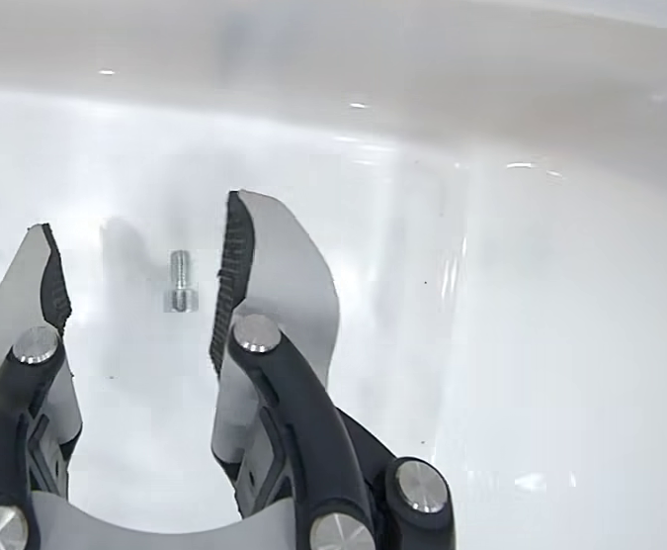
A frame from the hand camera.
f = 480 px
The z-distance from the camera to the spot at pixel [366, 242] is 186 mm.
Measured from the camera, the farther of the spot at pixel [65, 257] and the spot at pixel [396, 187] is the spot at pixel [396, 187].
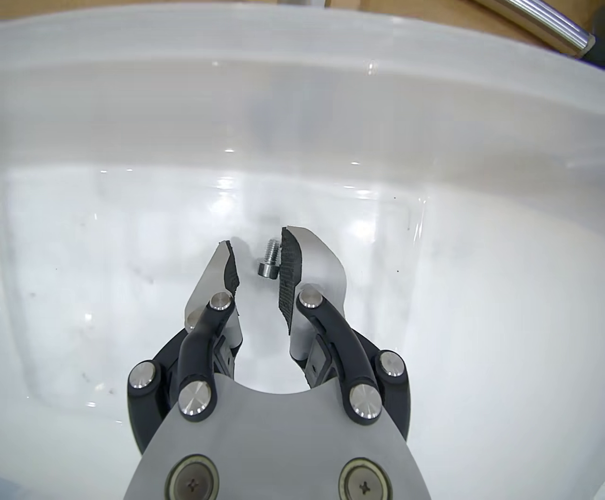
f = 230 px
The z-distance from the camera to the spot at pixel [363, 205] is 130 mm.
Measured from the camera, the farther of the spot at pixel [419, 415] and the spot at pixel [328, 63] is the spot at pixel [419, 415].
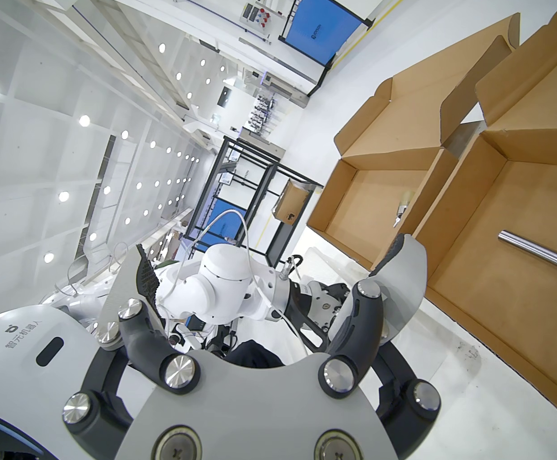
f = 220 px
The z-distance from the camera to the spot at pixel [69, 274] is 3800 mm.
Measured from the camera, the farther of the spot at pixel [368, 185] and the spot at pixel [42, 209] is the spot at pixel [42, 209].
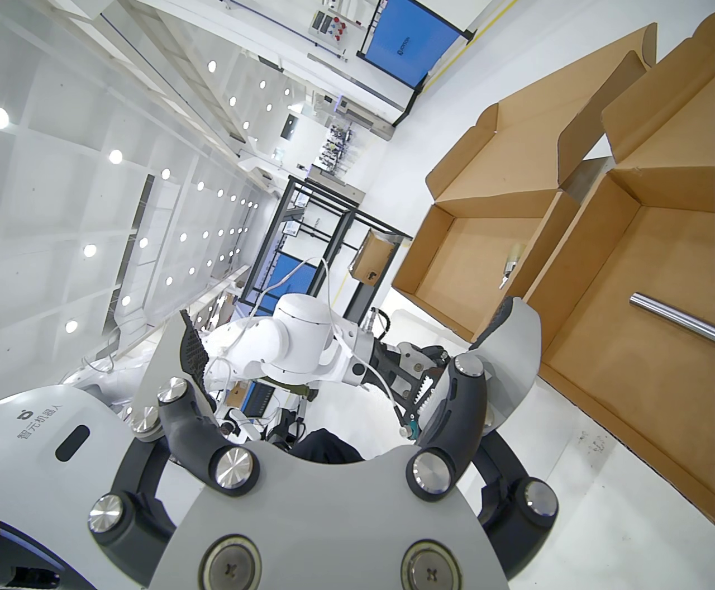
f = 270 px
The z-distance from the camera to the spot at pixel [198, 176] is 4992 mm.
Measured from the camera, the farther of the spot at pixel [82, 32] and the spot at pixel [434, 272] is the spot at pixel [82, 32].
